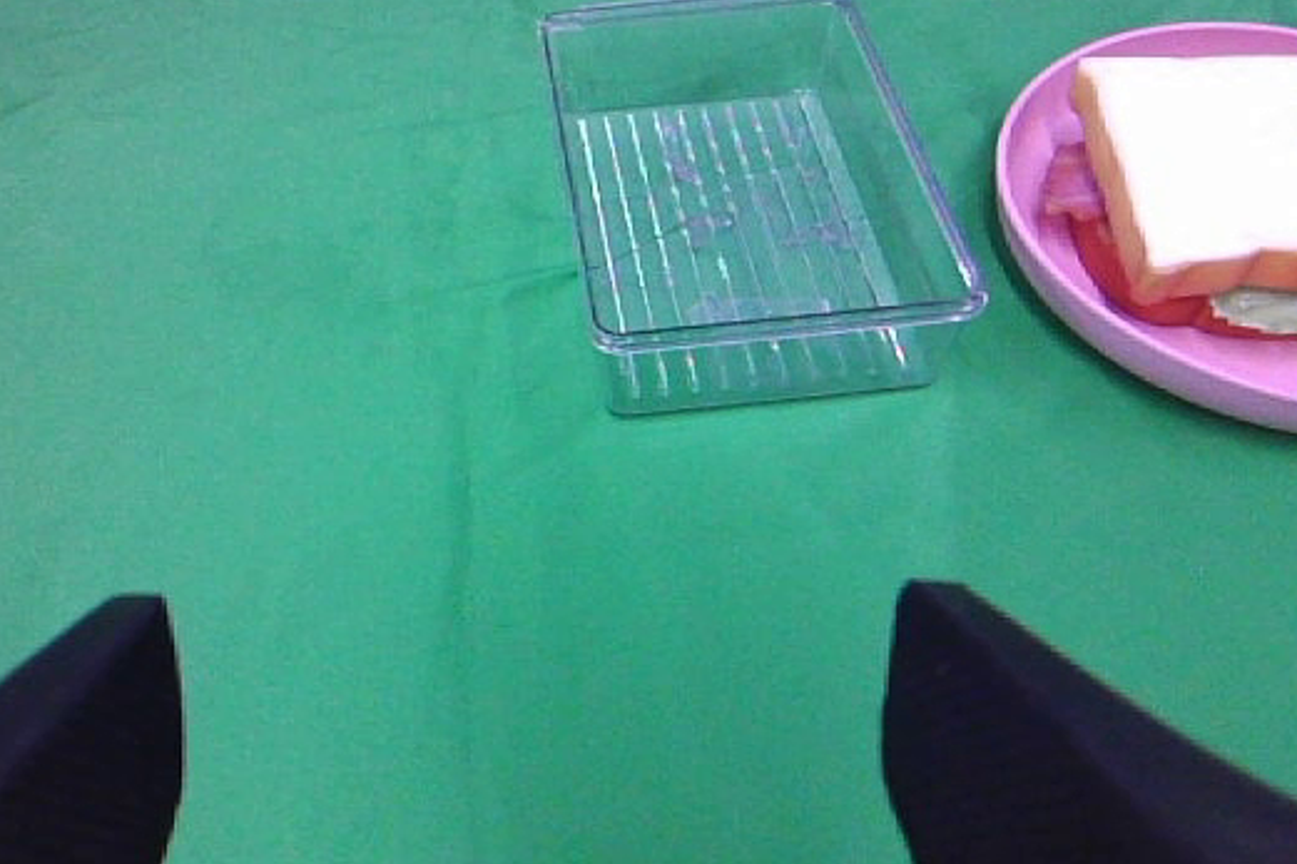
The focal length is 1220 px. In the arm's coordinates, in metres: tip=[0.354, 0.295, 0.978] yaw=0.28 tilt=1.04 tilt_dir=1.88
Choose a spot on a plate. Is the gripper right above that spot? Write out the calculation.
Plate: at (1270, 382)
Going straight down, the gripper lands: below the image
Offset right in the image ≈ 0.257 m
Offset up in the image ≈ 0.214 m
Image right, in the arm's axes = (cos(yaw), sin(yaw)) = (cos(0.28), sin(0.28)) = (0.961, 0.276)
Image up, in the arm's axes = (-sin(yaw), cos(yaw)) = (-0.276, 0.961)
Move = offset right × image right + offset up × image up = 0.257 × (0.961, 0.276) + 0.214 × (-0.276, 0.961) = (0.188, 0.277) m
Goal = tip + move = (0.354, 0.295) + (0.188, 0.277) = (0.542, 0.572) m
Distance to move = √(0.188² + 0.277²) = 0.335 m
Lined up (within 0.02 m)? 0.335 ≥ 0.02, so no
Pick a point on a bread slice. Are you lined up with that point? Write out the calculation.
Bread slice: at (1211, 145)
Going straight down, the gripper lands: below the image
Offset right in the image ≈ 0.243 m
Offset up in the image ≈ 0.286 m
Image right, in the arm's axes = (cos(yaw), sin(yaw)) = (cos(0.28), sin(0.28)) = (0.961, 0.276)
Image up, in the arm's axes = (-sin(yaw), cos(yaw)) = (-0.276, 0.961)
Move = offset right × image right + offset up × image up = 0.243 × (0.961, 0.276) + 0.286 × (-0.276, 0.961) = (0.155, 0.342) m
Goal = tip + move = (0.354, 0.295) + (0.155, 0.342) = (0.509, 0.637) m
Distance to move = √(0.155² + 0.342²) = 0.375 m
Lined up (within 0.02 m)? 0.375 ≥ 0.02, so no
